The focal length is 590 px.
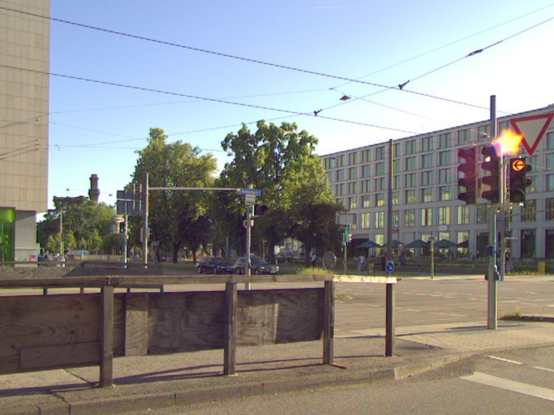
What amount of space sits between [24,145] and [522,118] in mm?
33545

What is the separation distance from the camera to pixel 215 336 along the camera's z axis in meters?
6.39

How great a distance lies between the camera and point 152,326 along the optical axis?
5929 mm

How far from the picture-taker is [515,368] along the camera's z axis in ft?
25.4

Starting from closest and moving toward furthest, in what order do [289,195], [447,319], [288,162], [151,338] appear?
[151,338], [447,319], [289,195], [288,162]

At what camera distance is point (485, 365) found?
7.76m

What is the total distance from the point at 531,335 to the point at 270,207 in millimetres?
52828

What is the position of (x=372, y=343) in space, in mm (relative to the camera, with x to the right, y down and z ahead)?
(1437, 2005, 8989)

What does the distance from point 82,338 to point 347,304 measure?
11622 millimetres

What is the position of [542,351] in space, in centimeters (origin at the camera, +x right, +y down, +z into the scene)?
(398, 209, 907)

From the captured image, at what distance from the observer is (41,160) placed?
3808cm

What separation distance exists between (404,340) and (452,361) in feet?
4.86

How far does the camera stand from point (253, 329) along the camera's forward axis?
21.9 ft

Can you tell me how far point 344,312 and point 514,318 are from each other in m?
3.69

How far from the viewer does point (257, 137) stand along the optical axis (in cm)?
6937

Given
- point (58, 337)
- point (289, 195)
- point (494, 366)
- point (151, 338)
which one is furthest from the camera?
point (289, 195)

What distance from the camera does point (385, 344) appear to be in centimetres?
826

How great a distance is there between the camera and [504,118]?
452 inches

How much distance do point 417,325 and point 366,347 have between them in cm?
322

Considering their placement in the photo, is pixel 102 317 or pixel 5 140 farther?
pixel 5 140

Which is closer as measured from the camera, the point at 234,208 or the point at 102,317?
the point at 102,317

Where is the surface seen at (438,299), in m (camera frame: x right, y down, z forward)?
(4.95, 2.78, 18.56)

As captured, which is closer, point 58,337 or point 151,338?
point 58,337
